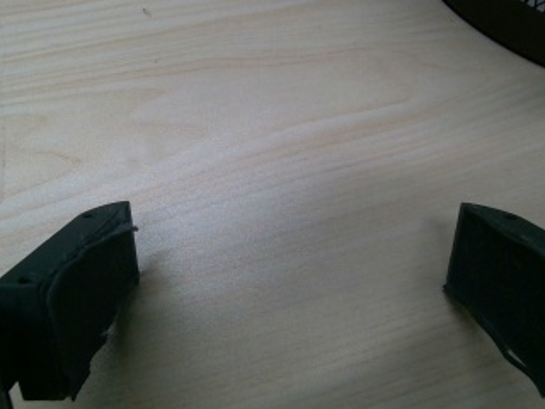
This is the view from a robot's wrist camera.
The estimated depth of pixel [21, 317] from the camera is 2.3 in.
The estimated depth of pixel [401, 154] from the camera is 5.3 in.
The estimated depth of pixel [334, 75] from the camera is 5.9 in.
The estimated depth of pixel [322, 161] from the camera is 5.2 in.
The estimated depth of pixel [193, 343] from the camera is 3.9 in.
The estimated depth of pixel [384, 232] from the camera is 4.6 in.
